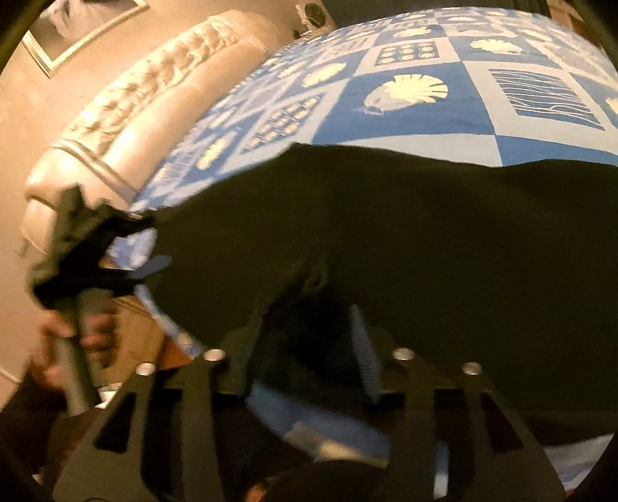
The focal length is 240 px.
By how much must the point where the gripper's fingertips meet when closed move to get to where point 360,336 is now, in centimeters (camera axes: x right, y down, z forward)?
(2.0, -0.1, -3.7)

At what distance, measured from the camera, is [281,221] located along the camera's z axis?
205mm

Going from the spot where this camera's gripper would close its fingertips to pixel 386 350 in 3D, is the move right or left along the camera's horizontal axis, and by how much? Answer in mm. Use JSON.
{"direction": "right", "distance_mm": 26}

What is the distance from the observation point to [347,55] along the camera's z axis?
500 millimetres

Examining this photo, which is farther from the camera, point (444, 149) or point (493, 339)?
point (444, 149)

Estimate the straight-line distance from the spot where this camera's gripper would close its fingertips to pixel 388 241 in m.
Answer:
0.066

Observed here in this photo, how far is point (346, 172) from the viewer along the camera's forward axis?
0.193 meters

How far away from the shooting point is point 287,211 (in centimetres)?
20.8

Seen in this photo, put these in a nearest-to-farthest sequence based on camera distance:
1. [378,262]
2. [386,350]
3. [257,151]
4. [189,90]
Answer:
1. [386,350]
2. [378,262]
3. [257,151]
4. [189,90]

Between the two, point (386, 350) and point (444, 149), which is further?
point (444, 149)

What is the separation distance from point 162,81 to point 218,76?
0.315 m

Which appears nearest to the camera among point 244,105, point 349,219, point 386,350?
point 386,350

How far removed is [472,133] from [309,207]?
0.589ft

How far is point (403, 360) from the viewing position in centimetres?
6.9

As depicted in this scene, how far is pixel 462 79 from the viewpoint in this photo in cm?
22.3

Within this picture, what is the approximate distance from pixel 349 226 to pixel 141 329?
110.0cm

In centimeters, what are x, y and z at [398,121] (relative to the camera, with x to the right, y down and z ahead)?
(10.2, -14.7, 23.3)

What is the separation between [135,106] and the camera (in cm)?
71.9

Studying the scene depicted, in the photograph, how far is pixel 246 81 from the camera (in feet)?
3.262

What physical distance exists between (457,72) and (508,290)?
13.73 inches

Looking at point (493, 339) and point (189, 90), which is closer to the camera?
point (493, 339)

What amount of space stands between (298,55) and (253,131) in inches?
31.87

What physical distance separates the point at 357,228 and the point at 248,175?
6.91 inches

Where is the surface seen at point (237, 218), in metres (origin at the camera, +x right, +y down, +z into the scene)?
(-0.074, -0.032, 0.237)

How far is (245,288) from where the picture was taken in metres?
0.181

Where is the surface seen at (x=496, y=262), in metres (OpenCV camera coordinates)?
(0.107, 0.008, 0.106)

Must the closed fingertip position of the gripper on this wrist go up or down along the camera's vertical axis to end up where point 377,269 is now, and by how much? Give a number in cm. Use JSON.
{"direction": "up", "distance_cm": 2.4}
